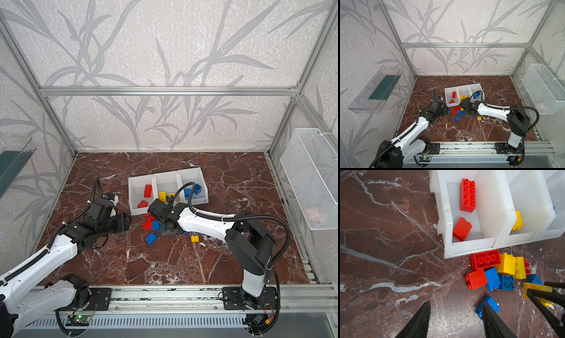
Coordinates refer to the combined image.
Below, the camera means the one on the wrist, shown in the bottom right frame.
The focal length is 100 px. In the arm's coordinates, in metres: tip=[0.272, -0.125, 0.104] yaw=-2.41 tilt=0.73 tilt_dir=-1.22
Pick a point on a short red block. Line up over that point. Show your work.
Short red block: pixel (461, 228)
Going straight down, the gripper lands at: (439, 291)
Offset right in the image: about 0.041 m
Offset up in the image: about 0.119 m
Image right, in the arm's axes = (cos(yaw), sin(yaw)) = (cos(-2.41), sin(-2.41)) = (-0.744, -0.668)
Image up, in the arm's axes = (-sin(yaw), cos(yaw)) = (0.668, -0.744)
Move = offset right * image right + offset up * image up = 0.041 * (-0.744, -0.668) + 0.119 * (0.668, -0.744) = (0.049, -0.116) m
Target = tip + move = (0.272, -0.125) + (0.049, -0.116) = (0.321, -0.241) m
Distance to move = sqrt(0.049^2 + (-0.116)^2) = 0.126 m
Lined up to begin with (within 0.02 m)? 0.126 >= 0.02, so no
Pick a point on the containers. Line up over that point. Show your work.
Containers: pixel (494, 206)
Going straight down, the gripper lands at: (439, 291)
Offset right in the image: about 0.094 m
Offset up in the image: about 0.153 m
Image right, in the arm's axes = (cos(yaw), sin(yaw)) = (cos(-2.41), sin(-2.41)) = (-0.744, -0.668)
Image up, in the arm's axes = (-sin(yaw), cos(yaw)) = (0.668, -0.744)
Move = offset right * image right + offset up * image up = 0.094 * (-0.744, -0.668) + 0.153 * (0.668, -0.744) = (0.032, -0.177) m
Target = tip + move = (0.272, -0.125) + (0.032, -0.177) = (0.304, -0.302) m
Distance to move = sqrt(0.032^2 + (-0.177)^2) = 0.180 m
Lined up to begin with (within 0.02 m)? 0.180 >= 0.02, so no
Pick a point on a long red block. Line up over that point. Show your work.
Long red block: pixel (467, 194)
Going straight down, the gripper lands at: (439, 291)
Offset right in the image: about 0.054 m
Offset up in the image: about 0.195 m
Image right, in the arm's axes = (cos(yaw), sin(yaw)) = (cos(-2.41), sin(-2.41)) = (-0.744, -0.668)
Image up, in the arm's axes = (-sin(yaw), cos(yaw)) = (0.668, -0.744)
Move = offset right * image right + offset up * image up = 0.054 * (-0.744, -0.668) + 0.195 * (0.668, -0.744) = (0.090, -0.181) m
Target = tip + move = (0.272, -0.125) + (0.090, -0.181) = (0.362, -0.306) m
Distance to move = sqrt(0.090^2 + (-0.181)^2) = 0.202 m
Lined up to begin with (within 0.02 m)? 0.202 >= 0.02, so no
